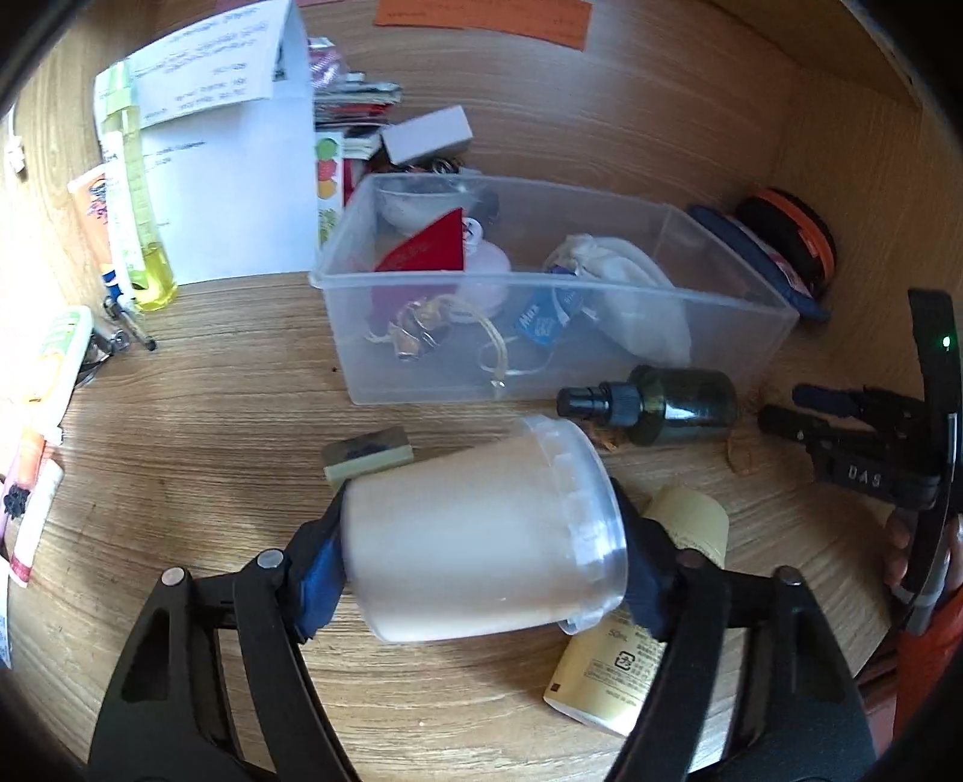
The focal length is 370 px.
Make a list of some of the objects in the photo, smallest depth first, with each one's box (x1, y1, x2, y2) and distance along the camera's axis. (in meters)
- yellow liquid bottle: [543, 485, 729, 736], 0.078 m
- clear plastic box: [310, 174, 798, 404], 0.153 m
- red card: [376, 208, 464, 271], 0.186 m
- small white box: [382, 105, 473, 165], 0.248 m

